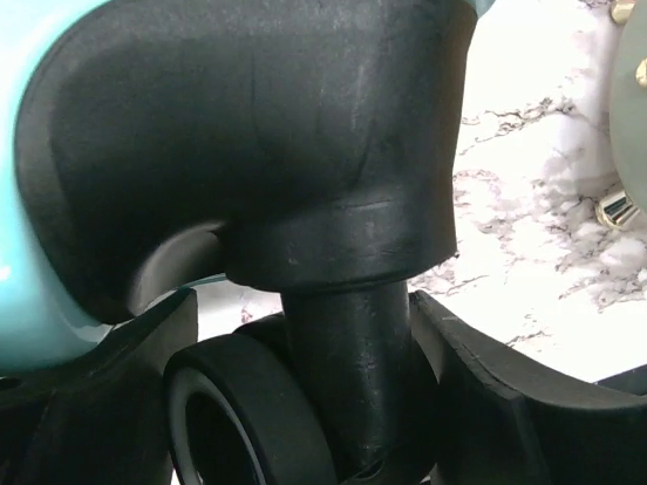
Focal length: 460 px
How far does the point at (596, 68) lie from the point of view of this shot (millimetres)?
I'd estimate 340 millimetres.
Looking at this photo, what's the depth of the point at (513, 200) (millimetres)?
The depth is 322 millimetres.
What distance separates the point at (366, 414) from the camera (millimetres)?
That's 95 millimetres.
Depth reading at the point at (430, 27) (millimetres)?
That's 81 millimetres.
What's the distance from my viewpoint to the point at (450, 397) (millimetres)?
It's roughly 96 millimetres from the lens.
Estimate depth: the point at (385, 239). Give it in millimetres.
Approximately 87 millimetres.
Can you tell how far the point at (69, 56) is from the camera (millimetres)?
That's 71 millimetres.
